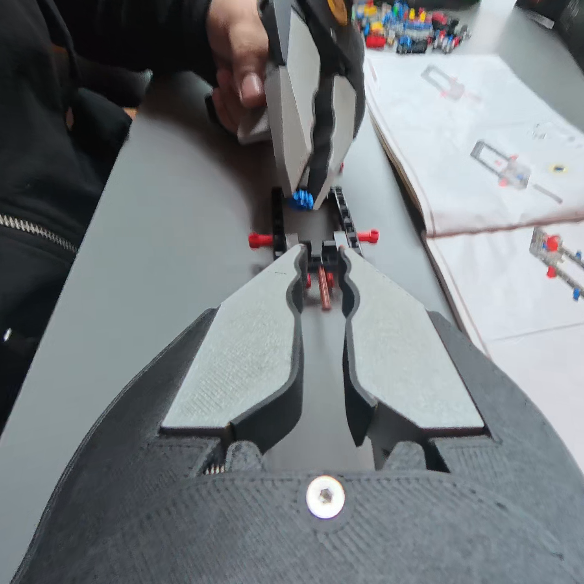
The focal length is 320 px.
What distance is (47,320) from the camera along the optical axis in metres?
0.224

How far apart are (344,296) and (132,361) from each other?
14.0cm

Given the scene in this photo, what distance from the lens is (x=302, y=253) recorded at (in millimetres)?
126

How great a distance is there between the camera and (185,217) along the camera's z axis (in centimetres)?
24.1

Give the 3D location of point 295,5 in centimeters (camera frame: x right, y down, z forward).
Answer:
(0.3, -16.2, 17.4)

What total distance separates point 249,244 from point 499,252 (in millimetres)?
182

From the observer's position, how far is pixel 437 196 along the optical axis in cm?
23.4

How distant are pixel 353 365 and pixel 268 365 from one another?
21 millimetres

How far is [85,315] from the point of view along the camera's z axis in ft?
0.677

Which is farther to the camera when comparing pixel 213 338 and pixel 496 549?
pixel 213 338

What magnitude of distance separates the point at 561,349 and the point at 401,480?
20.5 cm

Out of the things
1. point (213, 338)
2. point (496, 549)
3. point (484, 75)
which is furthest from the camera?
point (484, 75)

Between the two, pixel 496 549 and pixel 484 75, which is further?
pixel 484 75

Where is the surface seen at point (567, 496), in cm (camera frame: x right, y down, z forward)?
(4.7, 3.5, 5.0)

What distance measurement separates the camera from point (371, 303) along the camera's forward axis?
97mm

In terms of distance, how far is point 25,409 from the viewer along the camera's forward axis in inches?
7.16

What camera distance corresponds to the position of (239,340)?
8.7cm

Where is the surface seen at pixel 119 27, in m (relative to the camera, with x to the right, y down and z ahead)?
(-0.142, -0.222, 0.274)

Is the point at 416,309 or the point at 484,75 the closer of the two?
the point at 416,309

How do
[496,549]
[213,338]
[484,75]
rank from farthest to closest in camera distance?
[484,75]
[213,338]
[496,549]

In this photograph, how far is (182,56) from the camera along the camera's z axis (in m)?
0.271

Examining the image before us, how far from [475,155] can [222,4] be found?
234 mm

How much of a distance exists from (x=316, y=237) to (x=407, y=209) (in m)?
0.081
